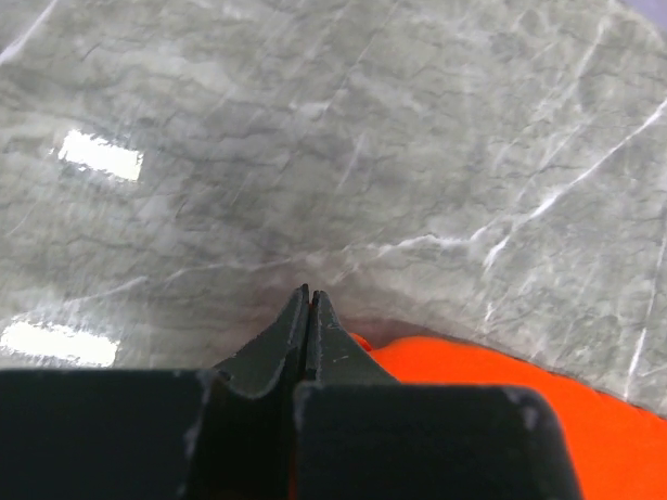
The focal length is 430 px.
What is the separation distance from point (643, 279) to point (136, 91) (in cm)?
30.7

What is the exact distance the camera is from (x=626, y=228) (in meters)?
0.26

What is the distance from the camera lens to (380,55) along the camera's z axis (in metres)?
0.19

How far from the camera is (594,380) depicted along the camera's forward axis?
0.890 feet

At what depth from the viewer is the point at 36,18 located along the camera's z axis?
14.5cm

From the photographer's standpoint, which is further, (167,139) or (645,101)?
(645,101)

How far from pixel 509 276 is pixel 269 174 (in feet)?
0.47

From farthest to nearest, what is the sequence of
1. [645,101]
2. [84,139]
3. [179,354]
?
[645,101]
[179,354]
[84,139]

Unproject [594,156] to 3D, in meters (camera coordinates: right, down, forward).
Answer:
(0.149, -0.053, 0.241)

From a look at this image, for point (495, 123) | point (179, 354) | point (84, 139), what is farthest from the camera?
point (495, 123)

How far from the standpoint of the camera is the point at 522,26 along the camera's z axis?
0.692 feet

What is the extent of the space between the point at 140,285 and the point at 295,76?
4.24 inches

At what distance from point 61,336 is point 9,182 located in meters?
0.06

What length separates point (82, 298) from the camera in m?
0.17

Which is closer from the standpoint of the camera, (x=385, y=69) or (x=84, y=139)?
(x=84, y=139)

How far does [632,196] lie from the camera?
256mm

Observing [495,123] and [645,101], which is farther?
[645,101]

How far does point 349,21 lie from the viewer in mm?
182

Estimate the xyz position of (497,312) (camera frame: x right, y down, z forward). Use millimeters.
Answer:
(91, 35, 235)

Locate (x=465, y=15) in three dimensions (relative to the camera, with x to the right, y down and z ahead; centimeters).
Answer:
(6.3, -11.1, 19.9)

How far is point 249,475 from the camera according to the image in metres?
0.05

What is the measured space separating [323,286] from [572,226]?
152 millimetres

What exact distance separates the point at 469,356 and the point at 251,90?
0.17 m
